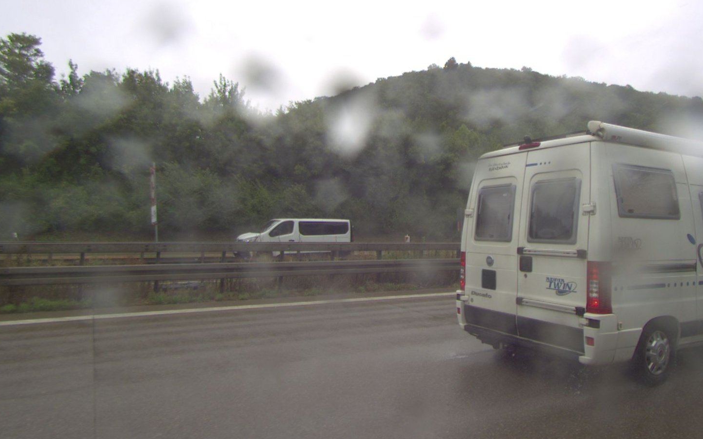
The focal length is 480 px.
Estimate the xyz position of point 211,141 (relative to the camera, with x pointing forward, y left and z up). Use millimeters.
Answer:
(37737, 10925, 5829)

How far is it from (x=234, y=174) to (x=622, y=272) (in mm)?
37660

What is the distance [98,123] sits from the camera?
3238 centimetres

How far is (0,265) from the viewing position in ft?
27.3

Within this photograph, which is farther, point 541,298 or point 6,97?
point 6,97

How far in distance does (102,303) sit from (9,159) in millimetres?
30659

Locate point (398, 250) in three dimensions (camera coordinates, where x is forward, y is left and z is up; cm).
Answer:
(463, -45, -29)

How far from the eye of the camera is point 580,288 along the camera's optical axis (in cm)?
404

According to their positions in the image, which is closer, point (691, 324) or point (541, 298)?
point (541, 298)

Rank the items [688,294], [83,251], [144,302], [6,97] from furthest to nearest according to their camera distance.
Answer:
[6,97], [83,251], [144,302], [688,294]

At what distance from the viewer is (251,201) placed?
35.7 meters

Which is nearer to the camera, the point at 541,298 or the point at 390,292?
the point at 541,298

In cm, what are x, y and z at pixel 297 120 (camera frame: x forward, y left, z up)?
(3964, 443, 787)

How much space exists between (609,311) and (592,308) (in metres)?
0.23

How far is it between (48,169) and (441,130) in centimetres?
3289

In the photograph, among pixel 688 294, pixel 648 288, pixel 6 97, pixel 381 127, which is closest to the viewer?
pixel 648 288

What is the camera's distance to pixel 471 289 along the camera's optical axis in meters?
3.76

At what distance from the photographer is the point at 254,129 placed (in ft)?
122

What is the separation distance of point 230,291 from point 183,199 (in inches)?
950

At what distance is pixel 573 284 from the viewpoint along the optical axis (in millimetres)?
4049

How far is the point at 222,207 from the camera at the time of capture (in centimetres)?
3432

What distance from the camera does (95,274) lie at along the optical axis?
9.14 m

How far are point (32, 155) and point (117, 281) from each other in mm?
27313
